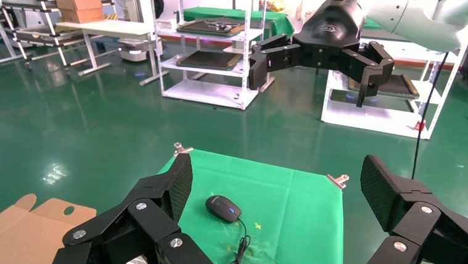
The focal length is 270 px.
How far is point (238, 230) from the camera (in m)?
0.71
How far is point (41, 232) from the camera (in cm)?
66.0
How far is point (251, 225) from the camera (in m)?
0.73
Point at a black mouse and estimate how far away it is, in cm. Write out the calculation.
Pixel: (222, 208)
Opposite edges: (217, 216), (228, 199)
Span in pixels = √((228 - 217)² + (216 - 199)²) = 20 px
Physical span ≈ 5.7 cm
Depth = focal length × physical span / span in pixels = 270 × 5.7 / 20 = 77.0 cm
